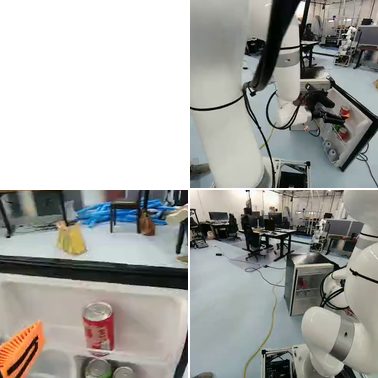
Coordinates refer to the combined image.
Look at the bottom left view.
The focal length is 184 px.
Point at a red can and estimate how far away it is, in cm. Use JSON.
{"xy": [97, 326], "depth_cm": 33.0}
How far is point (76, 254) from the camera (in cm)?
226.1
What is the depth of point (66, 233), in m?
2.230
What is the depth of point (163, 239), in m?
2.695
